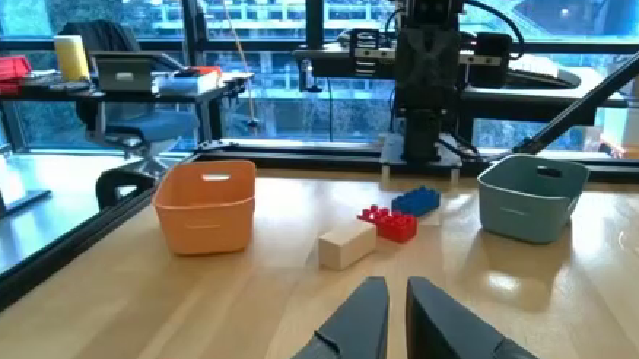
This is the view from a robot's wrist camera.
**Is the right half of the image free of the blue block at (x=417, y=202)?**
no

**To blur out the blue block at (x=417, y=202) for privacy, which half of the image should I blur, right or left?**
right

